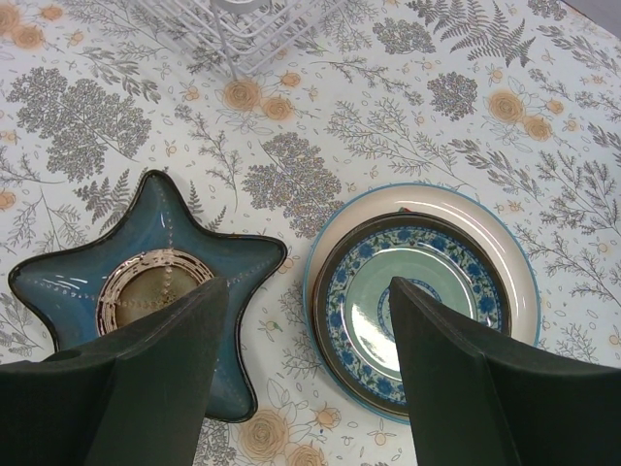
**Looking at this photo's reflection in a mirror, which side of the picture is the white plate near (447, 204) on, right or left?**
Left

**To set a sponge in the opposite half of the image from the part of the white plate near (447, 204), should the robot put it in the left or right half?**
Left

